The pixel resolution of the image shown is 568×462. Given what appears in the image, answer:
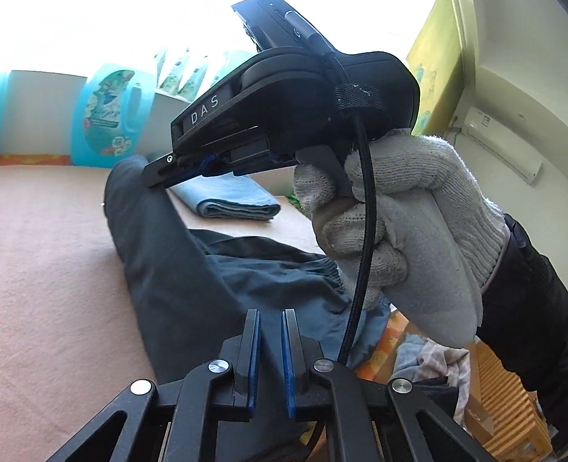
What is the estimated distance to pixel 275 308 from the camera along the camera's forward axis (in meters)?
0.289

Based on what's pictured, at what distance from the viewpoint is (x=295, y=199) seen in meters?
0.945

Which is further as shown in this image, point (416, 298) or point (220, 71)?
point (220, 71)

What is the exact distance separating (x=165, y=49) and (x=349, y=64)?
0.685 metres

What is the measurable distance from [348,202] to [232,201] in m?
0.391

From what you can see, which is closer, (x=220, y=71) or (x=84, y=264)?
(x=84, y=264)

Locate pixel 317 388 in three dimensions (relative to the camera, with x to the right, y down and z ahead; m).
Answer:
(0.011, 0.048, 0.067)

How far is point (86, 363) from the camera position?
128mm

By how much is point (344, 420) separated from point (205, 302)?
0.114m

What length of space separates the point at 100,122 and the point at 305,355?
1.673 feet

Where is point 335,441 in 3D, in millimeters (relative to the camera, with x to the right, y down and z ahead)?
(13, 50, 44)

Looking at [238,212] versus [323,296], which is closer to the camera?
[323,296]

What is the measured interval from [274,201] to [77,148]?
450 mm

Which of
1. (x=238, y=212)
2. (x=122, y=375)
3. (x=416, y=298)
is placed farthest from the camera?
(x=238, y=212)

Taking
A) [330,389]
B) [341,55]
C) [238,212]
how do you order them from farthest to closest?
[238,212] → [341,55] → [330,389]

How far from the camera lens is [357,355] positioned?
0.874 feet

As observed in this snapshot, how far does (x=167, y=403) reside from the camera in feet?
0.179

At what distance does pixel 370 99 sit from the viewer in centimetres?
8.4

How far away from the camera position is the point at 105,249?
0.244 m

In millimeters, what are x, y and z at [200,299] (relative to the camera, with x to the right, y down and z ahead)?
(-51, 41, 145)

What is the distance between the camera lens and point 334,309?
0.330 m

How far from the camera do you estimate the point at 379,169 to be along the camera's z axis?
0.094 m

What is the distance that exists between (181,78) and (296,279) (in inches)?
25.17
